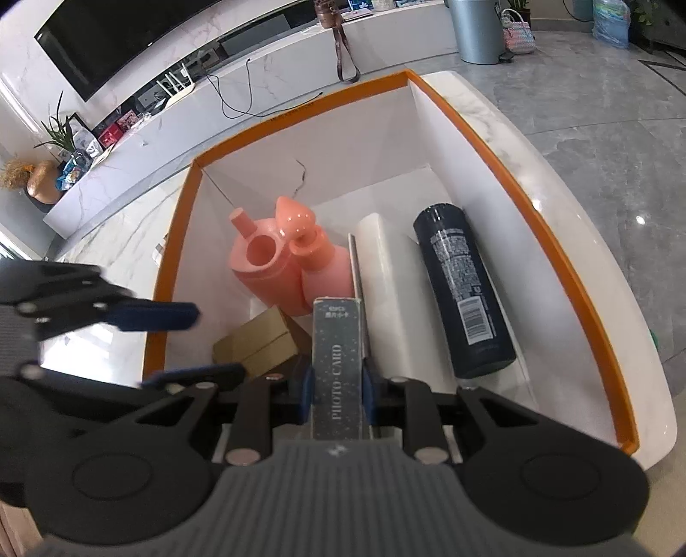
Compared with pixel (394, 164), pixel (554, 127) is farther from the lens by 51cm.
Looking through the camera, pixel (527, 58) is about 108cm away.
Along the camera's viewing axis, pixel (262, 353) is 20cm out.
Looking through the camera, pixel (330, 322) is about 14cm away.
